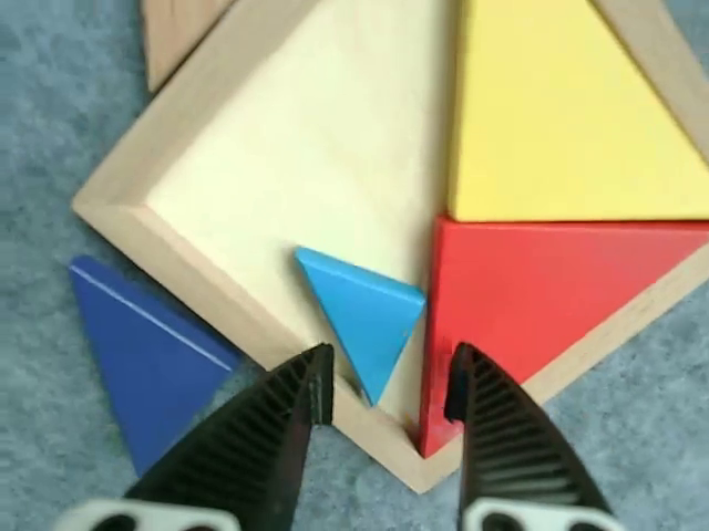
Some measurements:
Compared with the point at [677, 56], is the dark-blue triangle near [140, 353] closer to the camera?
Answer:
no
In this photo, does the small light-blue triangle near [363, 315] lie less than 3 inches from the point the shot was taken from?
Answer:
no
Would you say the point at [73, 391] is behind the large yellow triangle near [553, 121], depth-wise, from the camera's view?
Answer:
yes
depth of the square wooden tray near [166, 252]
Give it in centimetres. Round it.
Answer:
I'd estimate 12 centimetres.
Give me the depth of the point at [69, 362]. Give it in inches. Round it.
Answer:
Its depth is about 5 inches.
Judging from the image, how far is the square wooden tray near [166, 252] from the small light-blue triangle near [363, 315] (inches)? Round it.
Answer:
Around 2 inches, point to point.
